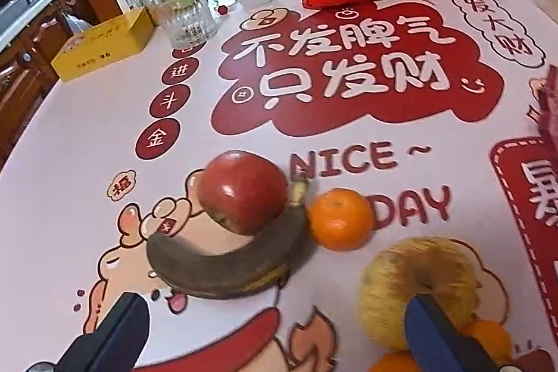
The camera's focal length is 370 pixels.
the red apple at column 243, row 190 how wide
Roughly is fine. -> 6 cm
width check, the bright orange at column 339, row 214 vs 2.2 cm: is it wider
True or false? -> True
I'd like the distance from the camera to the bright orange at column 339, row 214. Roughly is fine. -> 24 cm
